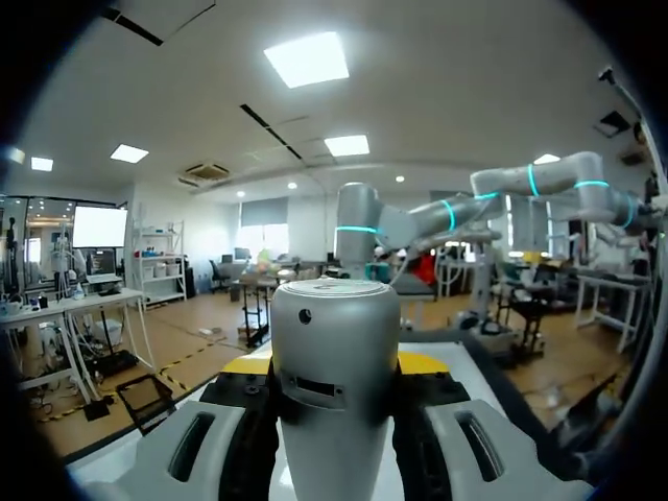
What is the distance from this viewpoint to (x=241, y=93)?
63.37 inches

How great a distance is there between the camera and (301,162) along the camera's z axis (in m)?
3.67

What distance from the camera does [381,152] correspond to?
10.917 feet

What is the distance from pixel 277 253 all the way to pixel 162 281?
3.02m

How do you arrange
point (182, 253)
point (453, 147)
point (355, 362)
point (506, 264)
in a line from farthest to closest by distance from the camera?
1. point (182, 253)
2. point (453, 147)
3. point (506, 264)
4. point (355, 362)

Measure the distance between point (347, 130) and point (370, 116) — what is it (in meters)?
0.46

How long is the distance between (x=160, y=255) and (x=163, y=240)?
65.0 cm

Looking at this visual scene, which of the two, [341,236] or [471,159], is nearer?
[341,236]

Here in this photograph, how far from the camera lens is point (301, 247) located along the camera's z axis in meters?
5.50

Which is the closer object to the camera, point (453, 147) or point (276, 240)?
point (453, 147)

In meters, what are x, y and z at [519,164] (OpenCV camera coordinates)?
(3.276, -1.712, 2.750)

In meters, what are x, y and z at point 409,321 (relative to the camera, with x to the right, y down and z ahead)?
(0.882, 0.799, 2.598)

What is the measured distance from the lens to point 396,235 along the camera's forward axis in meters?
0.52

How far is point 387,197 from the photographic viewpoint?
5.16m

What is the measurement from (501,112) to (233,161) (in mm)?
4094

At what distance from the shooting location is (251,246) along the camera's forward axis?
5.69m

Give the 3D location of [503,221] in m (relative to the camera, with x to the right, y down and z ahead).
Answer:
(4.261, -0.948, 4.530)

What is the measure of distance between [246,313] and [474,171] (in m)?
4.44

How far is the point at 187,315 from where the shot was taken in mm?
3022

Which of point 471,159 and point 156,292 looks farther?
point 156,292

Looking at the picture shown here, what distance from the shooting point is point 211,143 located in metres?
2.50

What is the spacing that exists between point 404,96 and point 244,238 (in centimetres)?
523.3

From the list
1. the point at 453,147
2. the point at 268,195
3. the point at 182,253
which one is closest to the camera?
the point at 453,147
